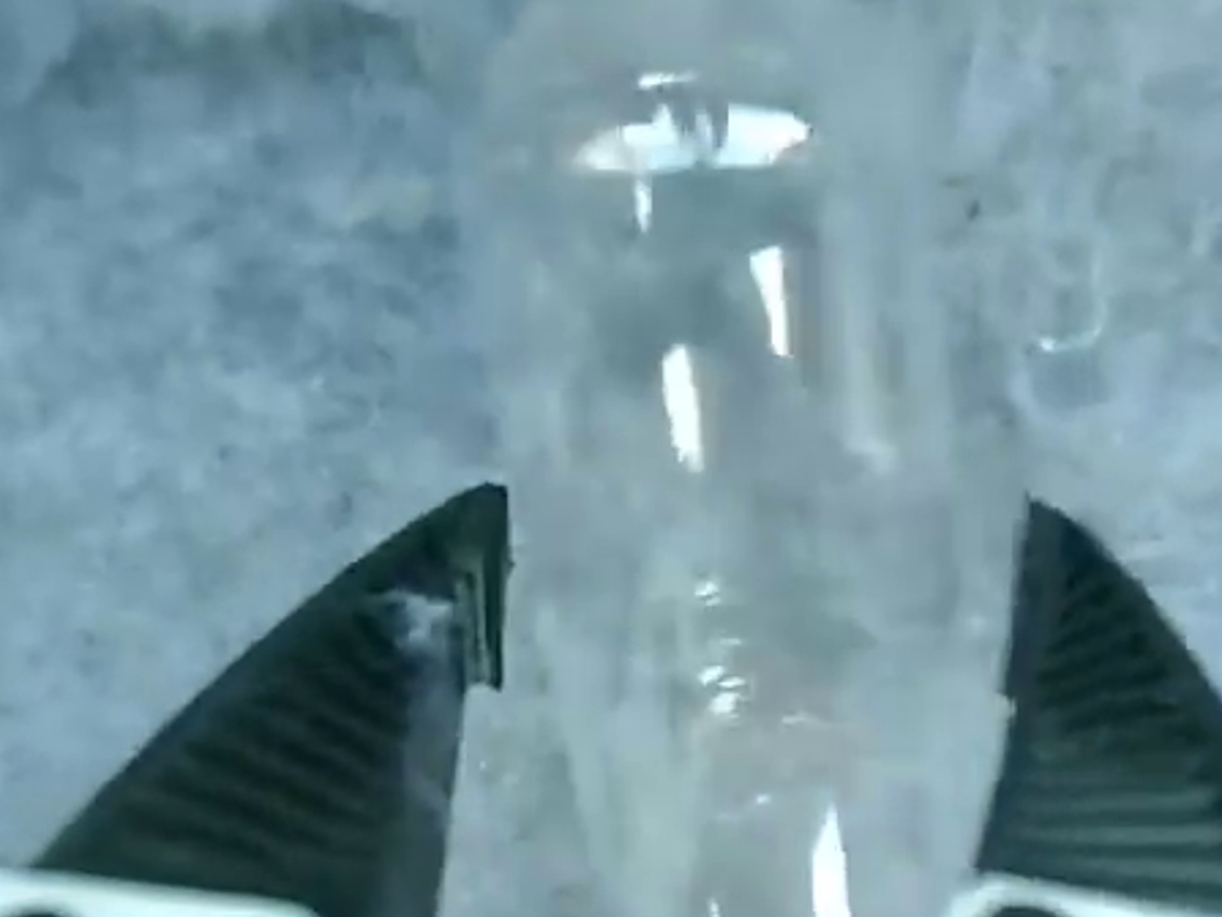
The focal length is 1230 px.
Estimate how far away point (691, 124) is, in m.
0.12
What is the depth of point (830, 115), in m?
0.12
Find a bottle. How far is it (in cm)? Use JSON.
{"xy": [756, 421], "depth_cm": 13.7}
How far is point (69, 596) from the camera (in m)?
0.15
